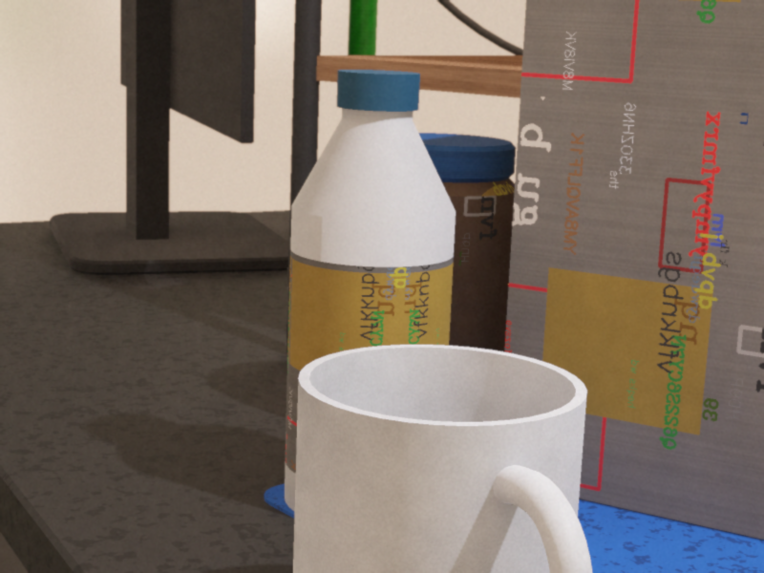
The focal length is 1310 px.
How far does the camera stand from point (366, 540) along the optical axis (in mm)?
338

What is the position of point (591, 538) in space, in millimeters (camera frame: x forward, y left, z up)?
(477, -77, -92)

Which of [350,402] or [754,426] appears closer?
[350,402]

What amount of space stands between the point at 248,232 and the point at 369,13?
0.709 ft

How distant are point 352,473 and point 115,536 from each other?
0.160 m

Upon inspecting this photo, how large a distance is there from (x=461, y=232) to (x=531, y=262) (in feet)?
0.138

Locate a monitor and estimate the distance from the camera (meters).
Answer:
(204,87), 0.853 meters

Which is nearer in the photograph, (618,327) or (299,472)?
(299,472)

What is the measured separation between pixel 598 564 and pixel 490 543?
13.1cm

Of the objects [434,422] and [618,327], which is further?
[618,327]

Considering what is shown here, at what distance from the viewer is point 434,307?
0.471m

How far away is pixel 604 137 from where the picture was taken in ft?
1.588

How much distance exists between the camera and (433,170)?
1.554 ft

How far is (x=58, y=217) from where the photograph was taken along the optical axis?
3.523 ft

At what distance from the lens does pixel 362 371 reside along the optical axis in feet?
1.298

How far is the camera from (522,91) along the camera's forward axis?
49.7 cm

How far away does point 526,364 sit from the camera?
392 millimetres

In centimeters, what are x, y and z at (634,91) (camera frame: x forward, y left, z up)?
(47.6, -9.2, 7.1)
